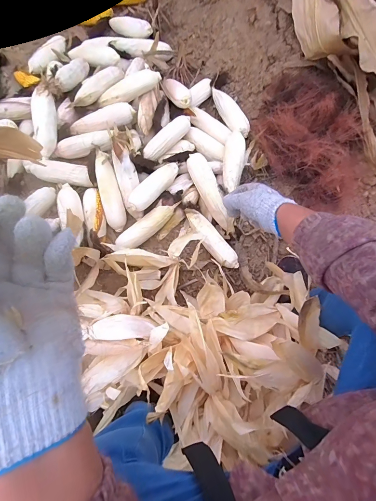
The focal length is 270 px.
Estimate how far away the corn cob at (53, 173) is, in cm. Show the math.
Endpoints: (24, 168), (88, 176)
True size ≈ 18.3 cm
Size in the image = sqrt((88 - 24)^2 + (176 - 168)^2) = 64 px
Distance = focal length * true size / size in the image = 270 * 18.3 / 64 = 77.2 cm
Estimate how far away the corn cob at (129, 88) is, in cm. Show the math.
Endpoints: (99, 105), (159, 72)
True size ≈ 20.6 cm
Size in the image = sqrt((159 - 99)^2 + (105 - 72)^2) = 68 px
Distance = focal length * true size / size in the image = 270 * 20.6 / 68 = 81.8 cm
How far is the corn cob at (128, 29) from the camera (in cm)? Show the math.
Endpoints: (108, 23), (153, 31)
True size ≈ 15.9 cm
Size in the image = sqrt((153 - 108)^2 + (31 - 23)^2) = 46 px
Distance = focal length * true size / size in the image = 270 * 15.9 / 46 = 93.3 cm
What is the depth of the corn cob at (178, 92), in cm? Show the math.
Endpoints: (162, 81), (191, 105)
True size ≈ 11.6 cm
Size in the image = sqrt((191 - 162)^2 + (105 - 81)^2) = 38 px
Distance = focal length * true size / size in the image = 270 * 11.6 / 38 = 82.4 cm
